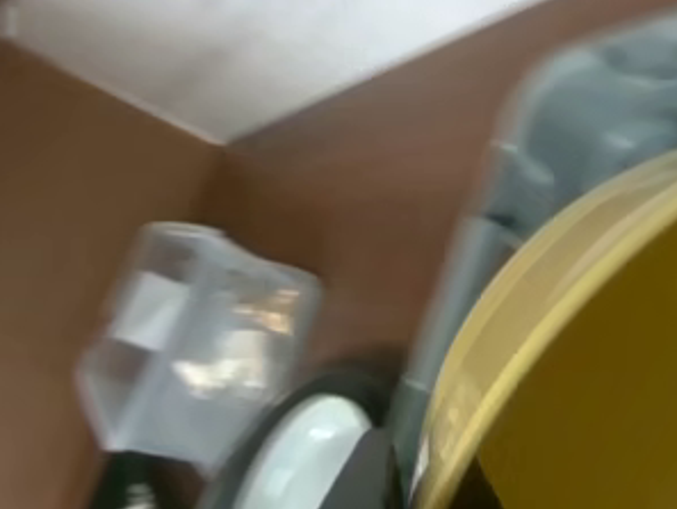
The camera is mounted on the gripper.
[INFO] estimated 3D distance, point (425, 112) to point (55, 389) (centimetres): 81
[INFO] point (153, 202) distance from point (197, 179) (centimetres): 8
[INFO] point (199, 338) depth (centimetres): 60
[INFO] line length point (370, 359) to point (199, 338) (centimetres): 16
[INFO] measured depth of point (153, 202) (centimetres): 123
